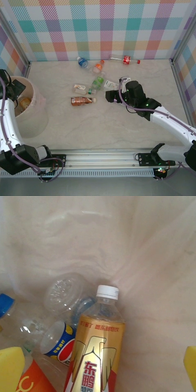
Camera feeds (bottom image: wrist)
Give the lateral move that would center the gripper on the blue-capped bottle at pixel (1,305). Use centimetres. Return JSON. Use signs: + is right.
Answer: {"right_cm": -13}
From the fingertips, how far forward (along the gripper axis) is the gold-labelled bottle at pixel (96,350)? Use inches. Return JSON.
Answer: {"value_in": 3}
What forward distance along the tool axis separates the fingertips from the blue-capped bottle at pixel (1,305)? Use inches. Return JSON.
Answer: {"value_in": 4}
